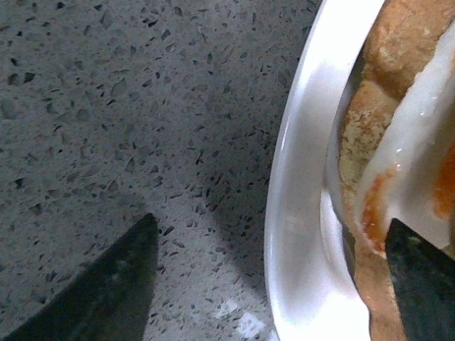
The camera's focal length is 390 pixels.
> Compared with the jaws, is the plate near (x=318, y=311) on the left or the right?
right
